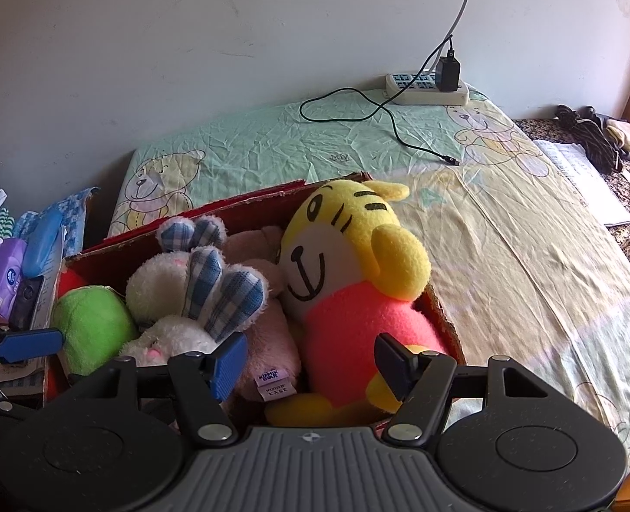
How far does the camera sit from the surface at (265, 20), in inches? Maybe 18.4 inches.
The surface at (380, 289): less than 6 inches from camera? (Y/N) N
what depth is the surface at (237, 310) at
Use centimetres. 18.4 centimetres.
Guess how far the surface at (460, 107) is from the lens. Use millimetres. It's roughly 569 millimetres from the lens.
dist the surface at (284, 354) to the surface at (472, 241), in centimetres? Close to 29.6 centimetres.
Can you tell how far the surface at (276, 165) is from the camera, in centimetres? It's 49.3 centimetres away.
